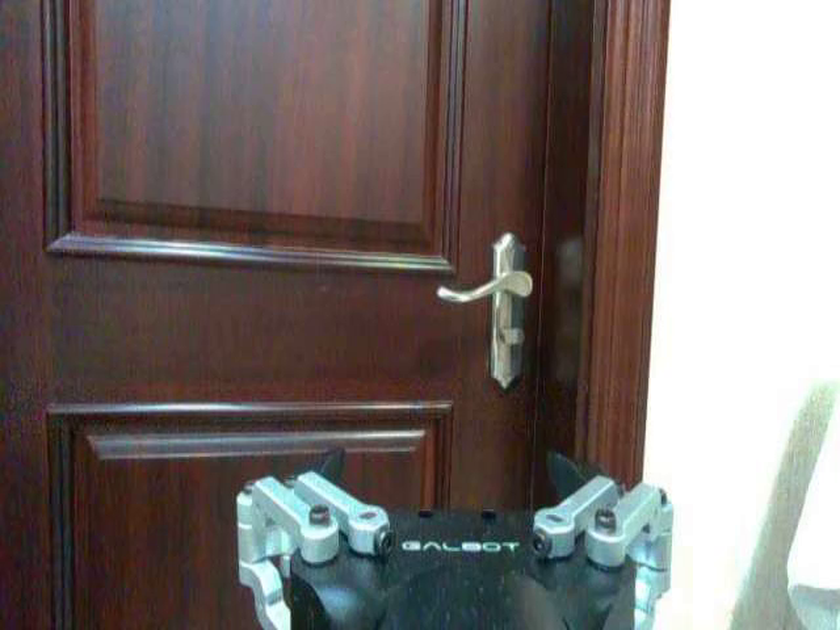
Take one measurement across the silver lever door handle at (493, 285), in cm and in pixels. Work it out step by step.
Physical size ~ 11.6 cm
Edge pixels: (437, 291), (532, 282)
Size in the image = sqrt((532 - 437)**2 + (291 - 282)**2) = 95 px
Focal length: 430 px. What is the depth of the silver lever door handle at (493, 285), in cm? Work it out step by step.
Depth = focal length * physical size / size in the image = 430 * 11.6 / 95 = 52.5 cm
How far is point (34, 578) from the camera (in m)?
0.47
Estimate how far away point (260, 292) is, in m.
0.50
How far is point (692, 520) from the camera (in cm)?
52.8
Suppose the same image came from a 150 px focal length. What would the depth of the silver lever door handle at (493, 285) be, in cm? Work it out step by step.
Depth = focal length * physical size / size in the image = 150 * 11.6 / 95 = 18.3 cm
